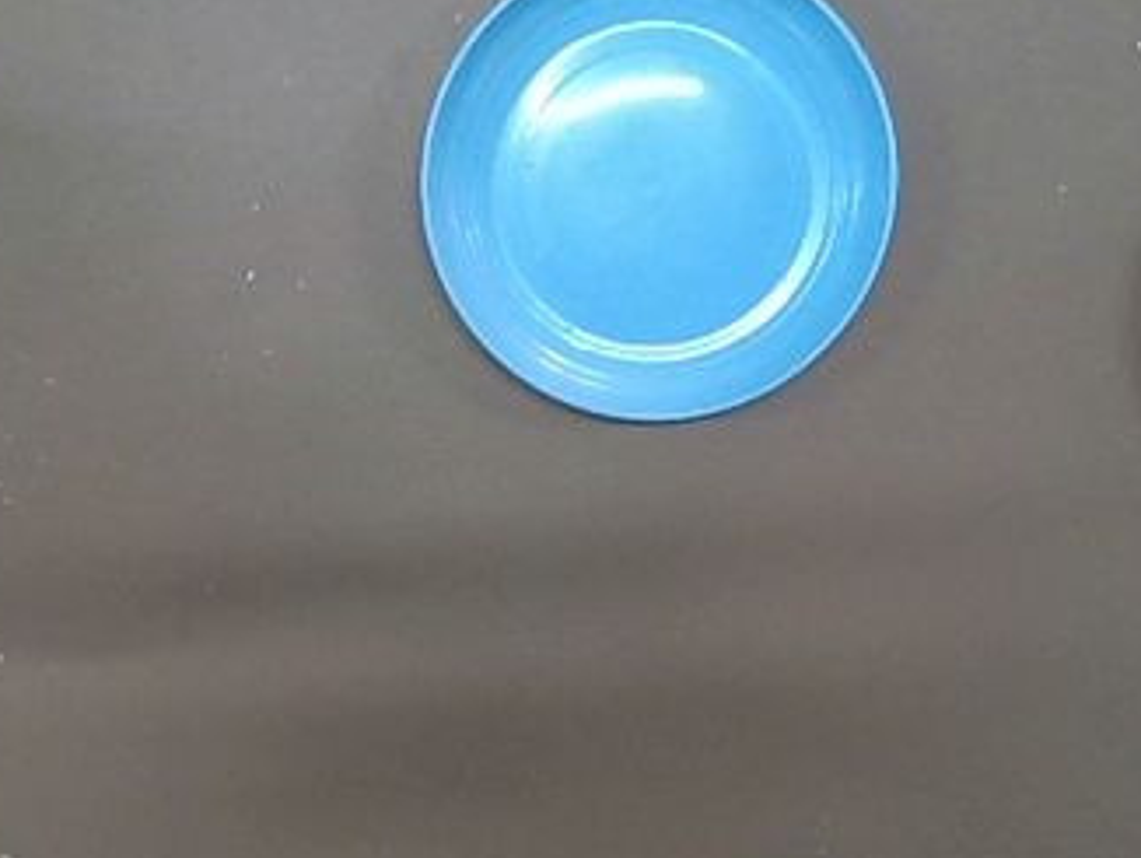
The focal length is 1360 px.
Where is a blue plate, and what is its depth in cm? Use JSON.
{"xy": [656, 162], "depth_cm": 58.1}
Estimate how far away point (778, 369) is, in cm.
58.3
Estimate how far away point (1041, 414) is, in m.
0.600
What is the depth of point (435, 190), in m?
0.574
